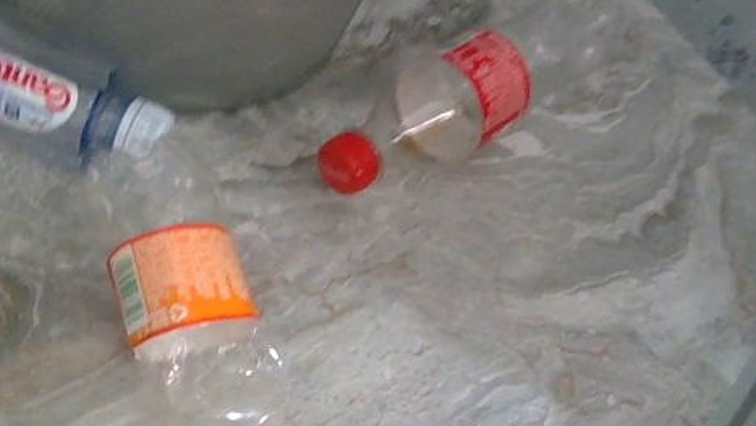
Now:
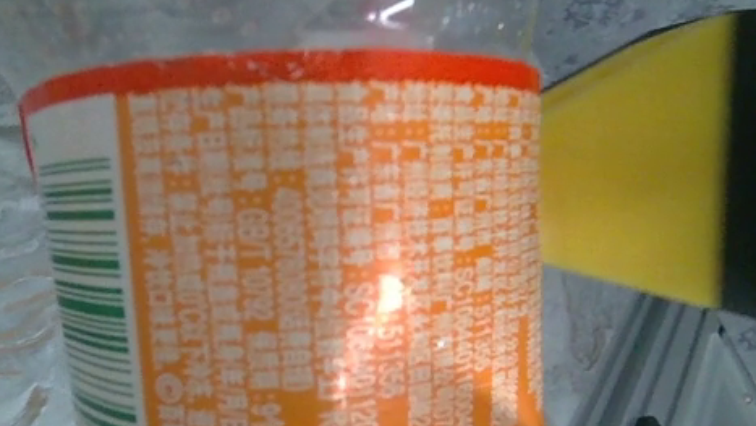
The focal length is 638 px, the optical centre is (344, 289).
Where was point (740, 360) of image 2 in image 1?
out of view
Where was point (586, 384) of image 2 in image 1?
out of view
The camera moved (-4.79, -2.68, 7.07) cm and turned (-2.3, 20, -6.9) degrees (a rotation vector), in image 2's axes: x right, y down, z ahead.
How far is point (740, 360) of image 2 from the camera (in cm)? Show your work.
Same point in image 1: out of view, so can't triangulate
Depth ≈ 61.9 cm
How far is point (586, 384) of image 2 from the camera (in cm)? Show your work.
Same point in image 1: out of view, so can't triangulate
Depth ≈ 42.2 cm
